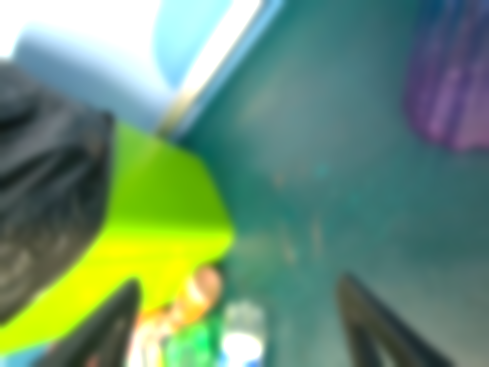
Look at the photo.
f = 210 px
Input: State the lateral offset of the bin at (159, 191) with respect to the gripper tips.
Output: 10.3 centimetres to the left
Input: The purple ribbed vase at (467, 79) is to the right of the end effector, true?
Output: yes
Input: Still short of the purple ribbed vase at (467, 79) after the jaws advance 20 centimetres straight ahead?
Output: no
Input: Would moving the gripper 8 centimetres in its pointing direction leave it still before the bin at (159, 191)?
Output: yes
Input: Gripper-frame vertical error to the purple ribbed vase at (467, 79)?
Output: 7.6 centimetres up
